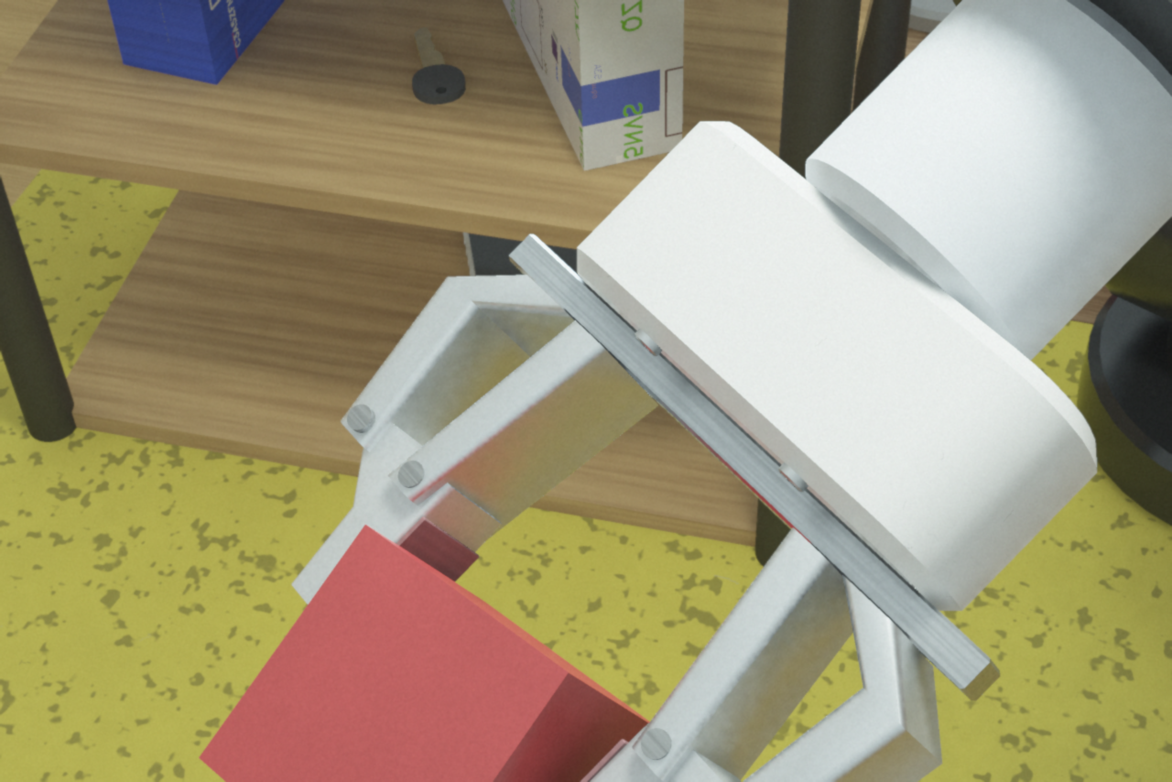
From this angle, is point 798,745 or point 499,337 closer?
point 798,745

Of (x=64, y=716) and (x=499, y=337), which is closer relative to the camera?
(x=499, y=337)

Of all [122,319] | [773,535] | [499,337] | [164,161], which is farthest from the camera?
[122,319]

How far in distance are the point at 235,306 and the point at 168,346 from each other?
3.5cm

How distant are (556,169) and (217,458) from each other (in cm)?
20.9

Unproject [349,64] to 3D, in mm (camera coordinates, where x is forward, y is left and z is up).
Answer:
(705, 87, 120)

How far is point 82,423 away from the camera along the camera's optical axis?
787mm

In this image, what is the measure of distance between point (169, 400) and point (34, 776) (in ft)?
0.571

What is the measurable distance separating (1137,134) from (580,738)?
0.396 ft

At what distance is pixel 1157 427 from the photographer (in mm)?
728

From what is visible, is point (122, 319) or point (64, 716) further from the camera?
point (122, 319)

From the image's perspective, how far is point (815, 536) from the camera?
0.285m

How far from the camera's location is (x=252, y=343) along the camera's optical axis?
0.808 m

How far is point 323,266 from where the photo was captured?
84.0 cm

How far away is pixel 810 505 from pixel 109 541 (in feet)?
1.684

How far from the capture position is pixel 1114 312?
771mm

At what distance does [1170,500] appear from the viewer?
0.727 metres

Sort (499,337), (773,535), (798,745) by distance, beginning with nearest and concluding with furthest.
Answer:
(798,745) → (499,337) → (773,535)

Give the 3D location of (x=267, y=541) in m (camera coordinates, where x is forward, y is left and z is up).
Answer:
(0.747, 0.124, -0.059)

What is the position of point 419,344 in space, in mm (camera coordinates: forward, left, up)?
(315, 27, 8)

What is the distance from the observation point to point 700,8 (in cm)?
72.4

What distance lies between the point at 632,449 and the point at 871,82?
20.8 centimetres

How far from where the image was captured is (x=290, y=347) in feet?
2.645
